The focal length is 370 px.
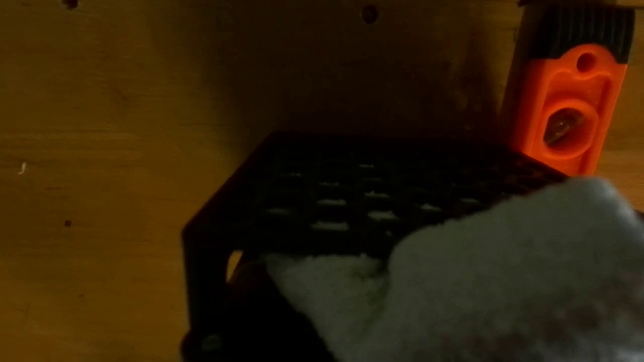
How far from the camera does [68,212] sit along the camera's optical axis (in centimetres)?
23.9

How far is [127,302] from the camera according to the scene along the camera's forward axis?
26.0 cm

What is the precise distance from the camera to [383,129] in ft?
0.69

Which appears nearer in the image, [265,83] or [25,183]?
[265,83]

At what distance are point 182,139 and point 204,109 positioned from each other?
0.02 metres

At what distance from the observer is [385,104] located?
20.6 centimetres

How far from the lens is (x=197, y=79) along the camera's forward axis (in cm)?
20.7

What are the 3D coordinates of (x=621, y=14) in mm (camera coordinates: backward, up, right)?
(-175, 80, 141)

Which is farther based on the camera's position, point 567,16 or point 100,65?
point 100,65

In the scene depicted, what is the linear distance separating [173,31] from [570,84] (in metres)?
0.21

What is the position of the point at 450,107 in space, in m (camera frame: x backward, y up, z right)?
(-0.205, 0.042, 0.070)

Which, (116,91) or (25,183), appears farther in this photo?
(25,183)

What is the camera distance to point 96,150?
224 mm

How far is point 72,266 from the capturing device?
9.95 inches

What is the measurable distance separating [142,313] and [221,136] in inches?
5.72

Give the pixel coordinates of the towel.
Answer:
[477,276]

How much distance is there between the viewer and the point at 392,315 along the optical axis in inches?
3.05

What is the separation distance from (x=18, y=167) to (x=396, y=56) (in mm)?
238
